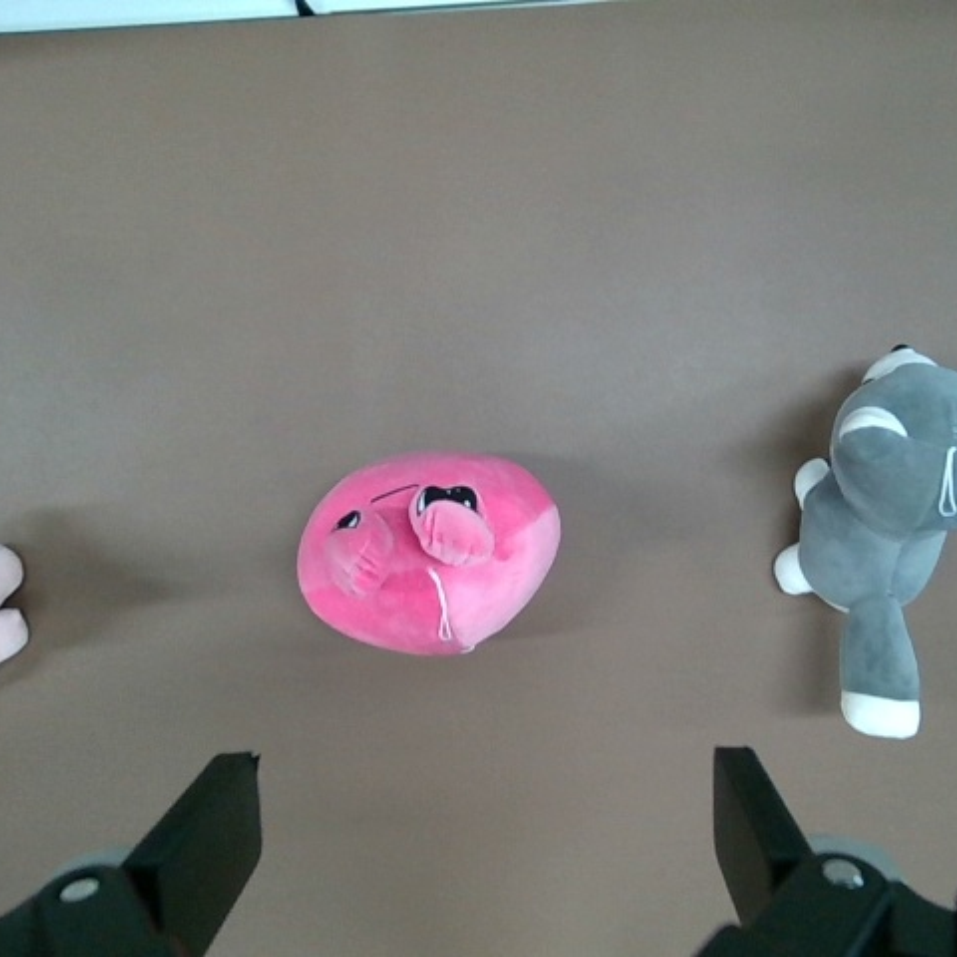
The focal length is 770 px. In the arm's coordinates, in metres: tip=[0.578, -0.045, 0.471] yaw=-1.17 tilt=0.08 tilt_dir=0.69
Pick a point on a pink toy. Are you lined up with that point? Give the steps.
Pink toy: pixel (427, 547)
Going straight down, the gripper lands at: (528, 547)
Offset right in the picture ≈ -0.060 m
Offset up in the picture ≈ 0.008 m
Picture right, in the arm's axes = (cos(yaw), sin(yaw)) = (cos(-1.17), sin(-1.17)) = (0.390, -0.921)
Picture up, in the arm's axes = (-sin(yaw), cos(yaw)) = (0.921, 0.390)
Move = offset right × picture right + offset up × picture up = -0.060 × (0.390, -0.921) + 0.008 × (0.921, 0.390) = (-0.016, 0.058) m
Target = tip + move = (0.578, -0.045) + (-0.016, 0.058) = (0.562, 0.013) m
Length of the move = √((-0.016)² + 0.058²) = 0.060 m
Lined up (within 0.02 m)? 0.060 ≥ 0.02, so no
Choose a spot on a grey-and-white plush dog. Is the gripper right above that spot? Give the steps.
Grey-and-white plush dog: pixel (924, 449)
Going straight down, the gripper lands at: (528, 547)
Offset right in the picture ≈ 0.251 m
Offset up in the picture ≈ 0.065 m
Picture right, in the arm's axes = (cos(yaw), sin(yaw)) = (cos(-1.17), sin(-1.17)) = (0.390, -0.921)
Picture up, in the arm's axes = (-sin(yaw), cos(yaw)) = (0.921, 0.390)
Move = offset right × picture right + offset up × picture up = 0.251 × (0.390, -0.921) + 0.065 × (0.921, 0.390) = (0.158, -0.206) m
Target = tip + move = (0.578, -0.045) + (0.158, -0.206) = (0.736, -0.251) m
Length of the move = √(0.158² + (-0.206)²) = 0.260 m
Lined up (within 0.02 m)? 0.260 ≥ 0.02, so no
